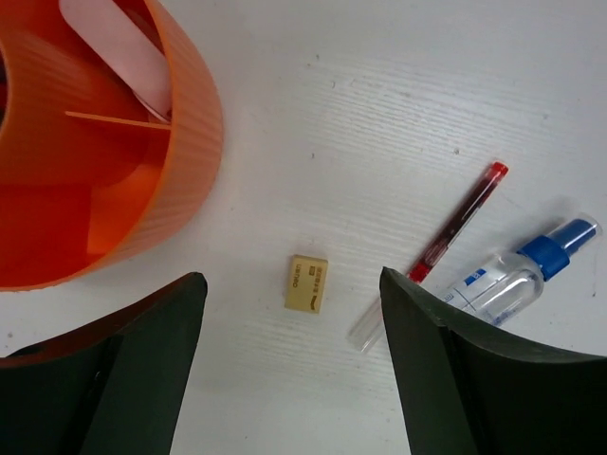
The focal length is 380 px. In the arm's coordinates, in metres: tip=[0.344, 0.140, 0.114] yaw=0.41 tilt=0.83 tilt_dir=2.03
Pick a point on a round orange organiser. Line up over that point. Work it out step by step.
Round orange organiser: at (101, 180)
Where the gripper would land: (303, 255)
Error right in the image ≈ -0.104 m
Error up in the image ≈ 0.044 m
Image right, in the arm's axes = (cos(yaw), sin(yaw)) = (cos(0.41), sin(0.41)) = (0.917, 0.399)
Image up, in the arm's axes = (-sin(yaw), cos(yaw)) = (-0.399, 0.917)
Move = error right × image right + error up × image up = -0.104 × (0.917, 0.399) + 0.044 × (-0.399, 0.917) = (-0.113, -0.001) m
Goal = tip + move = (0.344, 0.140) + (-0.113, -0.001) = (0.231, 0.139) m
Length of the move = √((-0.113)² + (-0.001)²) = 0.113 m
Lined up before moving (within 0.02 m)? 0.113 ≥ 0.02, so no
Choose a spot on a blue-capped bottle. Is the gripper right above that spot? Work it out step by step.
Blue-capped bottle: at (506, 284)
Where the gripper would land: (303, 255)
Error right in the image ≈ 0.115 m
Error up in the image ≈ -0.015 m
Image right, in the arm's axes = (cos(yaw), sin(yaw)) = (cos(0.41), sin(0.41)) = (0.917, 0.399)
Image up, in the arm's axes = (-sin(yaw), cos(yaw)) = (-0.399, 0.917)
Move = error right × image right + error up × image up = 0.115 × (0.917, 0.399) + (-0.015) × (-0.399, 0.917) = (0.111, 0.032) m
Goal = tip + move = (0.344, 0.140) + (0.111, 0.032) = (0.455, 0.172) m
Length of the move = √(0.111² + 0.032²) = 0.116 m
Lined up (within 0.02 m)? 0.116 ≥ 0.02, so no
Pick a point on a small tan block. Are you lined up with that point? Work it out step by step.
Small tan block: at (308, 270)
Where the gripper would land: (303, 255)
Error right in the image ≈ 0.003 m
Error up in the image ≈ -0.009 m
Image right, in the arm's axes = (cos(yaw), sin(yaw)) = (cos(0.41), sin(0.41)) = (0.917, 0.399)
Image up, in the arm's axes = (-sin(yaw), cos(yaw)) = (-0.399, 0.917)
Move = error right × image right + error up × image up = 0.003 × (0.917, 0.399) + (-0.009) × (-0.399, 0.917) = (0.006, -0.007) m
Goal = tip + move = (0.344, 0.140) + (0.006, -0.007) = (0.350, 0.133) m
Length of the move = √(0.006² + (-0.007)²) = 0.009 m
Lined up (within 0.02 m)? 0.009 < 0.02, so yes
